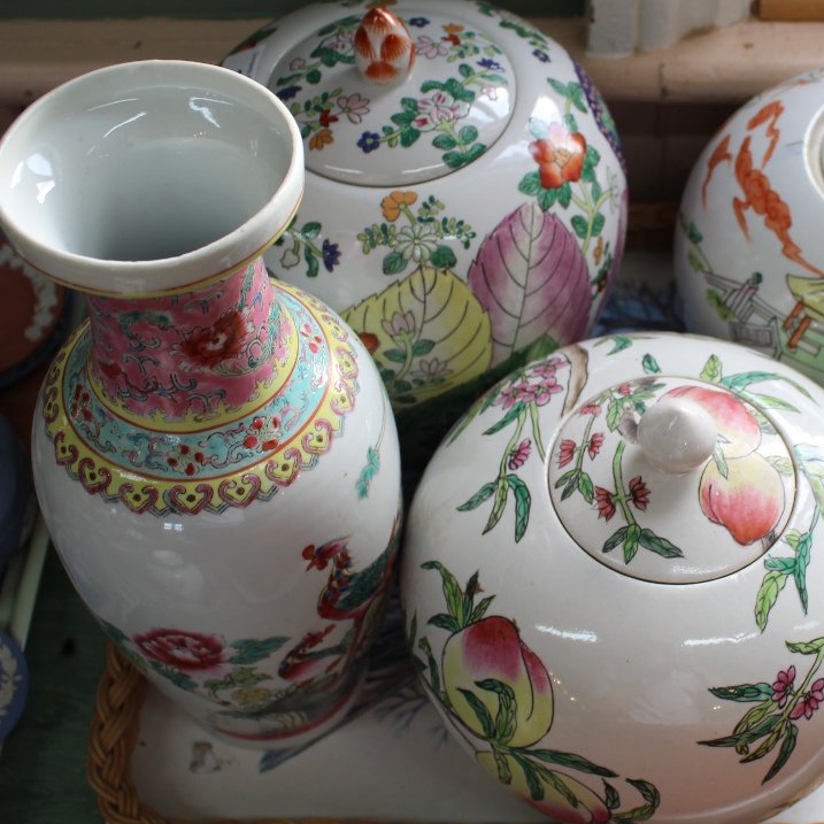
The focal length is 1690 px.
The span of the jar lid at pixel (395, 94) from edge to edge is 4.0 in.
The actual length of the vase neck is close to 2.9 in.
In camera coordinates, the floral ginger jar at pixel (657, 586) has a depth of 26.1 in.
